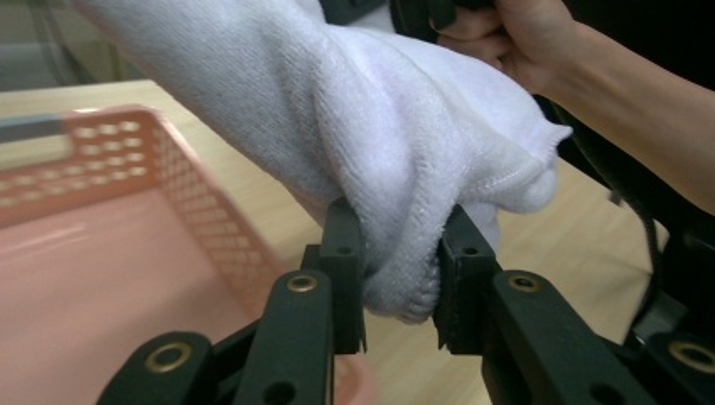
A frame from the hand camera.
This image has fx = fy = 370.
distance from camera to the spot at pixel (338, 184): 10.6 cm.
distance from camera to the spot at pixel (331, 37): 9.5 cm.
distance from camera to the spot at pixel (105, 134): 29.7 cm.
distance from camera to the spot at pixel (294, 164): 10.2 cm.
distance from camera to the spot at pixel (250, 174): 40.4 cm.
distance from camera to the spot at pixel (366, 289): 9.6 cm.
